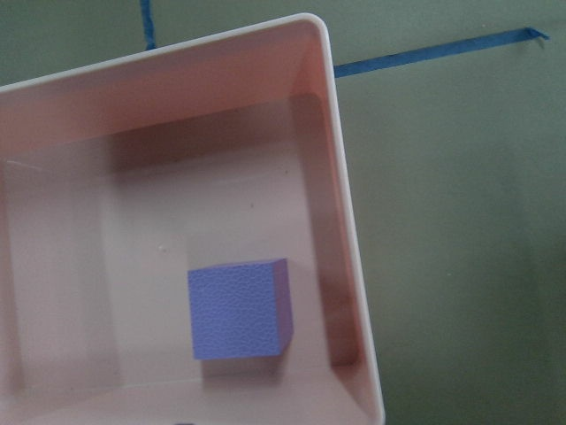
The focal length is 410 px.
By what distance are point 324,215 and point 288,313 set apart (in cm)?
8.2

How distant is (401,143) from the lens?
0.325 m

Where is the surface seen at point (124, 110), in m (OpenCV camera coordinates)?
(-0.125, -0.079, 0.321)

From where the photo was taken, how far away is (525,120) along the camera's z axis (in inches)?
12.27

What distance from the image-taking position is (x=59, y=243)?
0.367 m

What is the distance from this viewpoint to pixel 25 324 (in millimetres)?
370

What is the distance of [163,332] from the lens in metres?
0.348

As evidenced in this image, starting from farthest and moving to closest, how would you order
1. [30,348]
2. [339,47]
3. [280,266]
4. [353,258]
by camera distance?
[30,348]
[339,47]
[280,266]
[353,258]

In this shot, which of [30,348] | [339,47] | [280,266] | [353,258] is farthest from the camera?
[30,348]

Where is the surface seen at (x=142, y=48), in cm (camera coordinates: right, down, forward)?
(-12.7, -14.6, 36.7)

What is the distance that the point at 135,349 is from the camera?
0.351m

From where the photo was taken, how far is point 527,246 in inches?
12.11

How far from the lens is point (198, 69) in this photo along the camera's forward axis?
0.274m

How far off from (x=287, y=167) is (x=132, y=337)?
0.198m

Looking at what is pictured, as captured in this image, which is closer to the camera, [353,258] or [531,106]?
[353,258]

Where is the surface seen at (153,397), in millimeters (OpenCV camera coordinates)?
(-103, 147, 322)

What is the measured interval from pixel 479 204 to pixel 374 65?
138 millimetres

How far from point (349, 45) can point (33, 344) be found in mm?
381

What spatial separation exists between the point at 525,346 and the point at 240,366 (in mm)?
220

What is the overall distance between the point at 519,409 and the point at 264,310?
207 mm

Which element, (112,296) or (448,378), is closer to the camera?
(448,378)

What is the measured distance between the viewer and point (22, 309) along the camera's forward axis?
371 mm

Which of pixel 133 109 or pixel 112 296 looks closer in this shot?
pixel 133 109
